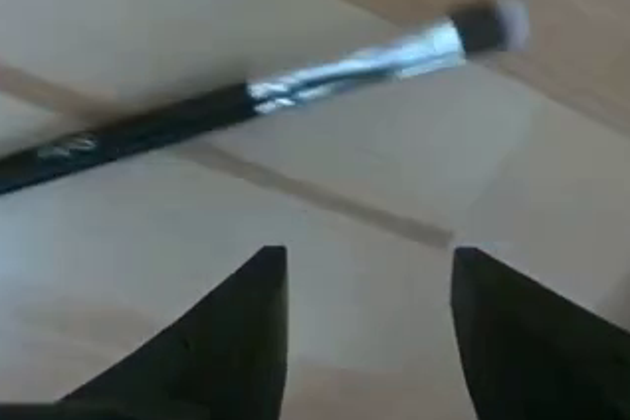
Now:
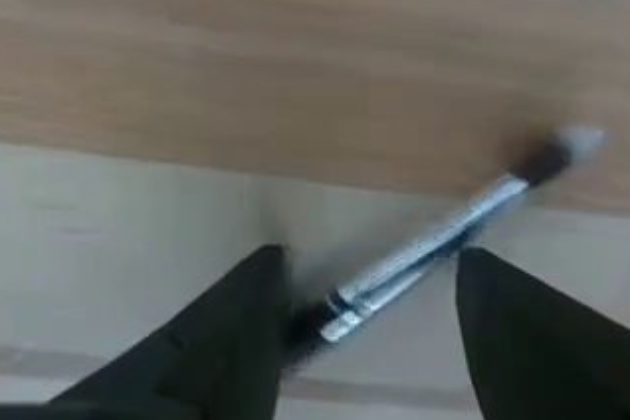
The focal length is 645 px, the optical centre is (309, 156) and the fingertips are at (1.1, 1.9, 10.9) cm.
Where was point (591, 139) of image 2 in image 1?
[526, 27]
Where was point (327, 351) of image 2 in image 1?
[253, 128]
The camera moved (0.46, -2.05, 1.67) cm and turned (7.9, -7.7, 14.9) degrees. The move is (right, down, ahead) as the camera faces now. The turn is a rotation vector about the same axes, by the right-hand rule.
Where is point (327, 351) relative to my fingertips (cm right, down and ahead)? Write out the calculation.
Match in image 1: (253, 128)
Lens distortion: small
Corrected for the turn = (253, 128) rotated by (-7.9, 7.7, -14.9) degrees = (345, 220)
Shift in y = 220 - 351 = -131 px
Pixels from centre = 220 - 156 = 64 px
Depth = (focal length * move down - pixels from centre * move ahead) / shift = (645 * (-2.05) - 64 * 1.67) / (-131) = (-1322.25 - 106.88) / (-131) = -1429.13 / (-131) = 10.9 cm
Right of the camera = (x - centre x) * depth / focal length = (327 - 309) * 10.9 / 645 = 0.3 cm
Down from the camera = (y - centre y) * depth / focal length = (351 - 156) * 10.9 / 645 = 3.3 cm
From the fingertips = (right, down, depth) - fingertips = (0.3, 3.3, 10.9) - (1.1, 1.9, 10.9) = (-0.8, 1.4, 0.0) cm
Would the fingertips close on that exact spot? maybe
